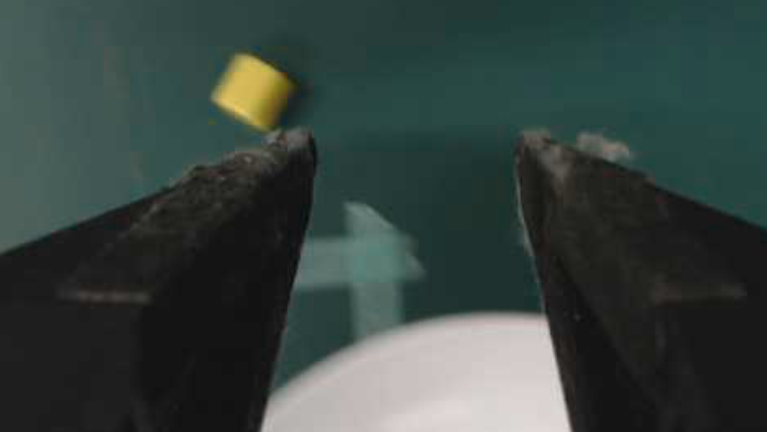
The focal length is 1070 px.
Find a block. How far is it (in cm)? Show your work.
Pixel: (253, 91)
Endpoints: (240, 120), (271, 64)
Size in the image = √((271 - 240)² + (120 - 64)²) = 64 px
True size ≈ 1.6 cm
Distance from the camera = focal length · true size / size in the image = 1070 · 1.6 / 64 = 26.8 cm
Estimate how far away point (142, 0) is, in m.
0.284
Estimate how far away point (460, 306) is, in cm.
27.7
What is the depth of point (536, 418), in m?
0.238
